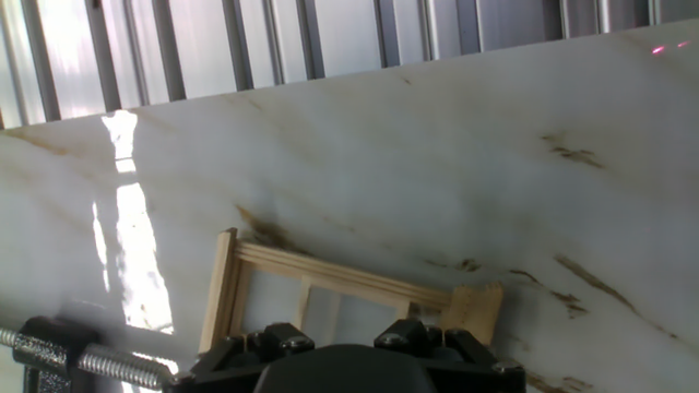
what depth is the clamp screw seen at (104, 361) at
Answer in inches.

11.1

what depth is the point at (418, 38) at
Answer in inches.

9.8

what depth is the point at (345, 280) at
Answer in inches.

10.1

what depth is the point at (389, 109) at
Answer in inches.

10.0

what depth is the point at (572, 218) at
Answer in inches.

9.7

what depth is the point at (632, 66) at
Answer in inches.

9.1

